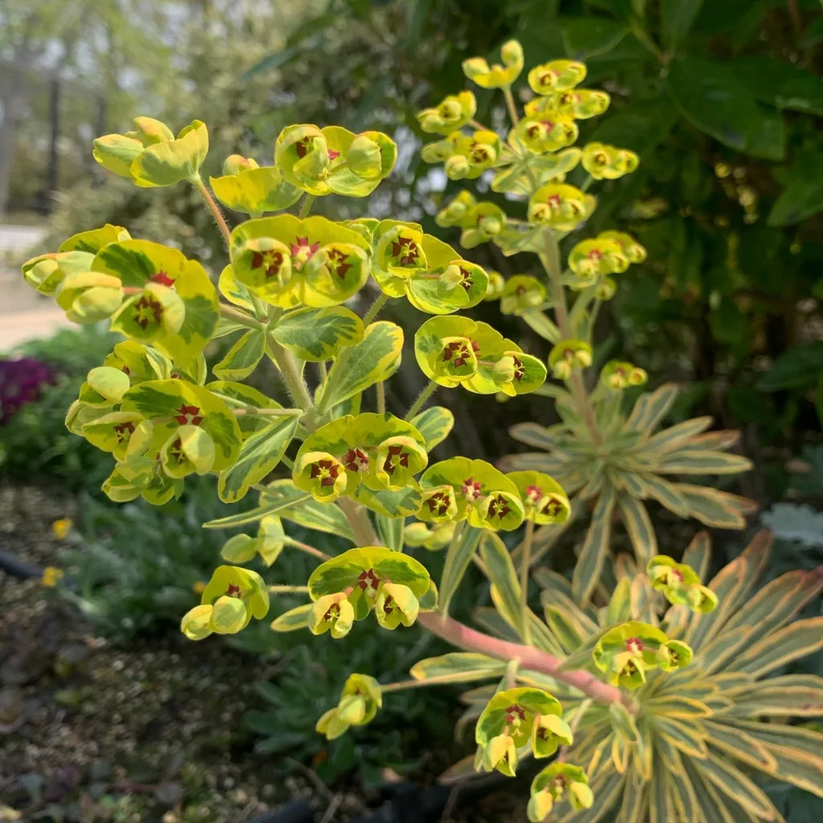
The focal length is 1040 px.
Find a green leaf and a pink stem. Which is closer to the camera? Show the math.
Green leaf: pixel (594, 547), depth ≈ 52.0 cm
Pink stem: pixel (517, 654), depth ≈ 40.0 cm
Comparison: 40.0 < 52.0
Answer: pink stem
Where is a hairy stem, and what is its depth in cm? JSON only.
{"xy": [567, 331], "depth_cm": 49.4}
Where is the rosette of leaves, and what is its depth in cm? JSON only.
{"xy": [630, 472], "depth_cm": 53.3}
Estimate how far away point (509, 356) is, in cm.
32.8
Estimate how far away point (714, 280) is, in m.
0.603
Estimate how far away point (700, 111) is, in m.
0.451
